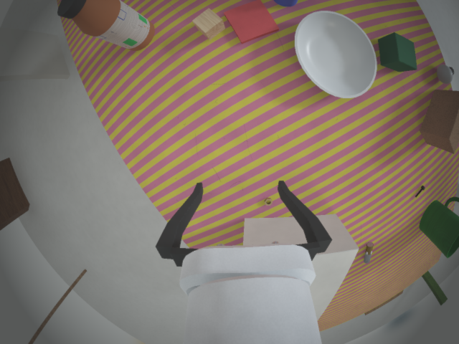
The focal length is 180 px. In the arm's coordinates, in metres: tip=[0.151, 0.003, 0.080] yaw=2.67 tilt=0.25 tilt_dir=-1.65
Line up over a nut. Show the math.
Nut: at (268, 199)
Going straight down, the gripper lands at: (242, 171)
Error right in the picture ≈ 0.035 m
Error up in the picture ≈ -0.038 m
Picture right, in the arm's axes = (cos(yaw), sin(yaw)) = (cos(2.67), sin(2.67)) = (-0.891, 0.454)
Picture up, in the arm's axes = (-sin(yaw), cos(yaw)) = (-0.454, -0.891)
Move = error right * picture right + error up * picture up = 0.035 * (-0.891, 0.454) + (-0.038) * (-0.454, -0.891) = (-0.014, 0.050) m
Goal = tip + move = (0.151, 0.003) + (-0.014, 0.050) = (0.137, 0.053) m
Distance to move = sqrt((-0.014)^2 + 0.050^2) = 0.052 m
Lined up already (within 0.02 m)? 0.052 >= 0.02, so no
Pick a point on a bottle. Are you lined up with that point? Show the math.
Bottle: at (110, 21)
Going straight down, the gripper lands at: (242, 171)
Error right in the picture ≈ -0.120 m
Error up in the picture ≈ 0.184 m
Picture right, in the arm's axes = (cos(yaw), sin(yaw)) = (cos(2.67), sin(2.67)) = (-0.891, 0.454)
Picture up, in the arm's axes = (-sin(yaw), cos(yaw)) = (-0.454, -0.891)
Move = error right * picture right + error up * picture up = -0.120 * (-0.891, 0.454) + 0.184 * (-0.454, -0.891) = (0.023, -0.218) m
Goal = tip + move = (0.151, 0.003) + (0.023, -0.218) = (0.174, -0.215) m
Distance to move = sqrt(0.023^2 + (-0.218)^2) = 0.219 m
Lined up (within 0.02 m)? 0.219 >= 0.02, so no
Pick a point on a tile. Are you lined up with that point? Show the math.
Tile: at (251, 21)
Going straight down, the gripper lands at: (242, 171)
Error right in the picture ≈ 0.015 m
Error up in the picture ≈ 0.192 m
Picture right, in the arm's axes = (cos(yaw), sin(yaw)) = (cos(2.67), sin(2.67)) = (-0.891, 0.454)
Picture up, in the arm's axes = (-sin(yaw), cos(yaw)) = (-0.454, -0.891)
Move = error right * picture right + error up * picture up = 0.015 * (-0.891, 0.454) + 0.192 * (-0.454, -0.891) = (-0.101, -0.164) m
Goal = tip + move = (0.151, 0.003) + (-0.101, -0.164) = (0.050, -0.161) m
Distance to move = sqrt((-0.101)^2 + (-0.164)^2) = 0.193 m
Lined up (within 0.02 m)? 0.193 >= 0.02, so no
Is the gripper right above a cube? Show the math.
Cube: at (209, 24)
Going straight down, the gripper lands at: (242, 171)
Error right in the picture ≈ -0.032 m
Error up in the picture ≈ 0.182 m
Picture right, in the arm's axes = (cos(yaw), sin(yaw)) = (cos(2.67), sin(2.67)) = (-0.891, 0.454)
Picture up, in the arm's axes = (-sin(yaw), cos(yaw)) = (-0.454, -0.891)
Move = error right * picture right + error up * picture up = -0.032 * (-0.891, 0.454) + 0.182 * (-0.454, -0.891) = (-0.054, -0.177) m
Goal = tip + move = (0.151, 0.003) + (-0.054, -0.177) = (0.097, -0.174) m
Distance to move = sqrt((-0.054)^2 + (-0.177)^2) = 0.185 m
Lined up (within 0.02 m)? 0.185 >= 0.02, so no
